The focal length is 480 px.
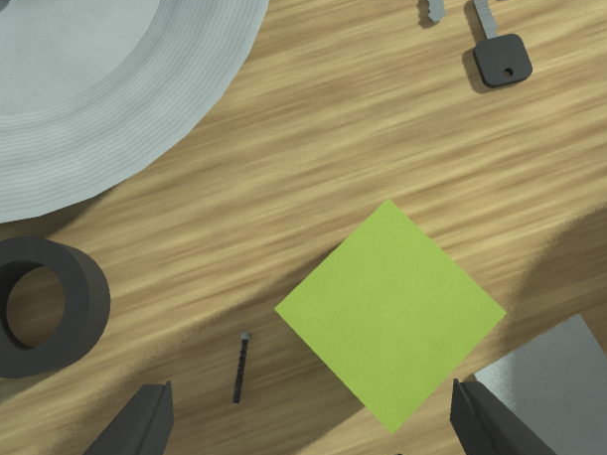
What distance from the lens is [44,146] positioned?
0.619 feet

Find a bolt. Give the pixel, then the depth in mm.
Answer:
(240, 366), 181 mm

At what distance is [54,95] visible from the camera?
20.0 centimetres

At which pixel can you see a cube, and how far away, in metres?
[390, 314], 0.141 metres

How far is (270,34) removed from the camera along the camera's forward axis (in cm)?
20.9

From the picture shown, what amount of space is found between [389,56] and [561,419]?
15.8 cm

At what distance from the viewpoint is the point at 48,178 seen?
0.595ft

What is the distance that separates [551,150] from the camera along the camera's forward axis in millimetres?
199

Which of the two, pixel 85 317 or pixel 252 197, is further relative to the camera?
pixel 252 197

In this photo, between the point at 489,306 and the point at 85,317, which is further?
the point at 85,317

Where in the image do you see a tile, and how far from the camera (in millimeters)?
(561,390), 180 millimeters

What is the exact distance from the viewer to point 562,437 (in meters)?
0.177

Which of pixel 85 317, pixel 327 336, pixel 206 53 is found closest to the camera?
pixel 327 336

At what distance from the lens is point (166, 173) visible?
0.198m

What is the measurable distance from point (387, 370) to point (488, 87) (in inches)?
5.17

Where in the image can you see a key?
(498,51)

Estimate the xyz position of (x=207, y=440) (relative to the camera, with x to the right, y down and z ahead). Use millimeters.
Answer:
(-36, 79, 179)

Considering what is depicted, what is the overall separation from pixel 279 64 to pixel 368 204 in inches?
2.81

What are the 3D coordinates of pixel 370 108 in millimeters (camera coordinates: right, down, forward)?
(28, -50, 203)

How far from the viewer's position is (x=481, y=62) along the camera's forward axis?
0.203 meters
